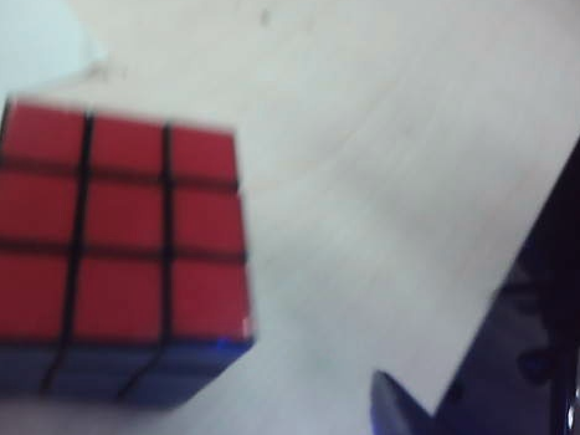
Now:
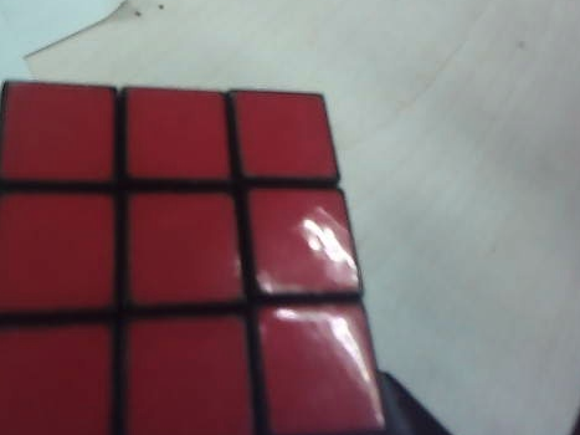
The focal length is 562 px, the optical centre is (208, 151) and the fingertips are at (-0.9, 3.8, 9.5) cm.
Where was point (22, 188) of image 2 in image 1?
[15, 166]
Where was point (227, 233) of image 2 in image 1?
[156, 212]
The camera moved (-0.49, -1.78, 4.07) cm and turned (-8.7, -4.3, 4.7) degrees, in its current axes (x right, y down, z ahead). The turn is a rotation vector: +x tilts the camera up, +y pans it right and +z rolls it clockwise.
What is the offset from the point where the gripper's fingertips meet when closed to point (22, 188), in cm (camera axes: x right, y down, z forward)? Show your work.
Match in image 1: (15, 166)
Lens distortion: small
Corrected for the turn = (15, 166) rotated by (8.7, 4.3, -4.7) degrees = (59, 95)
Shift in y = 95 − 188 = -93 px
Pixels from centre = 95 − 151 = -56 px
Depth = (focal length × move down − pixels from centre × move ahead) / shift = (562 × (-1.78) − (-56) × 4.07) / (-93) = (-1000.36 − (-227.92)) / (-93) = -772.44 / (-93) = 8.3 cm
Right of the camera = (x − centre x) × depth / focal length = (22 − 208) × 8.3 / 562 = -2.7 cm
Down from the camera = (y − centre y) × depth / focal length = (188 − 151) × 8.3 / 562 = 0.5 cm
Offset = (right, down, depth) − fingertips = (-2.7, 0.5, 8.3) − (-0.9, 3.8, 9.5) = (-1.8, -3.3, -1.2) cm
If I closed now, would that point be between the fingertips? no
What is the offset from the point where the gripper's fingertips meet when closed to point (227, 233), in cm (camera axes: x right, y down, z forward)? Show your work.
Match in image 1: (156, 212)
Lens distortion: small
Corrected for the turn = (156, 212) rotated by (8.7, 4.3, -4.7) degrees = (200, 129)
Shift in y = 129 − 233 = -104 px
Pixels from centre = 129 − 151 = -22 px
Depth = (focal length × move down − pixels from centre × move ahead) / shift = (562 × (-1.78) − (-22) × 4.07) / (-104) = (-1000.36 − (-89.54)) / (-104) = -910.82 / (-104) = 8.8 cm
Right of the camera = (x − centre x) × depth / focal length = (227 − 208) × 8.8 / 562 = 0.3 cm
Down from the camera = (y − centre y) × depth / focal length = (233 − 151) × 8.8 / 562 = 1.3 cm
Offset = (right, down, depth) − fingertips = (0.3, 1.3, 8.8) − (-0.9, 3.8, 9.5) = (1.2, -2.5, -0.7) cm
If I closed now, would that point be between the fingertips? no
